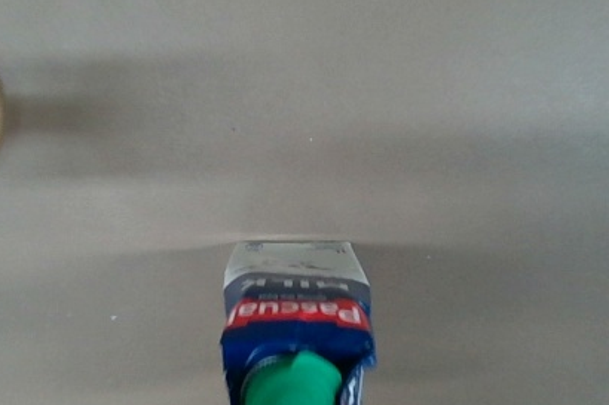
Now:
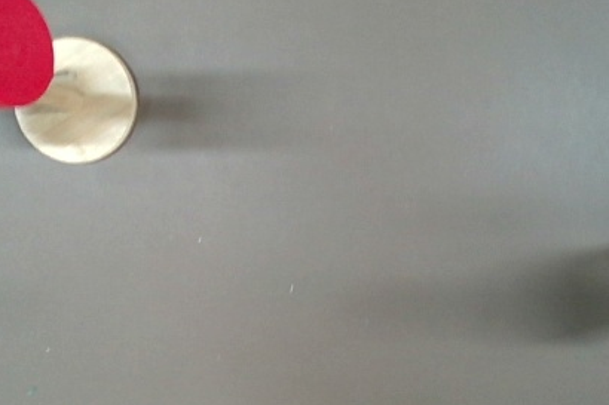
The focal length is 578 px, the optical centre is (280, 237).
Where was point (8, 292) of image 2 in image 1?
out of view
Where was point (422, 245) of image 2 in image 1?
[451, 314]
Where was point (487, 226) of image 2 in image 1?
[548, 283]
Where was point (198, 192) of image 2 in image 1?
[106, 245]
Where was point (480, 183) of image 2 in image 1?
[539, 220]
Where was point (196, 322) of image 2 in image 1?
out of view
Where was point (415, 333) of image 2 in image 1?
out of view
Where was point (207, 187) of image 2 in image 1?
[120, 238]
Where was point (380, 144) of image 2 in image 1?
[388, 165]
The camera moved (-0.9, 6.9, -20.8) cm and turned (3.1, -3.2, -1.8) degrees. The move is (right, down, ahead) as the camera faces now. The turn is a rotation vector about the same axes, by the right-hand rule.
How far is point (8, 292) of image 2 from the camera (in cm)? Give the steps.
Same point in image 1: out of view, so can't triangulate
Depth by eye ≈ 61.4 cm
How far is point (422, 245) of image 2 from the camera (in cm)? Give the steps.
Same point in image 1: (451, 314)
Lens distortion: small
With the camera's turn undone = (451, 314) rotated by (-3.1, 3.2, 1.8) degrees = (485, 354)
Shift in y = 354 - 245 = 109 px
Pixels from centre = 354 - 237 = 117 px
Depth = (focal length × move down - pixels from centre × move ahead) / shift = (578 × 6.9 - 117 × (-20.8)) / 109 = (3988.2 - (-2433.6)) / 109 = 6421.8 / 109 = 58.9 cm
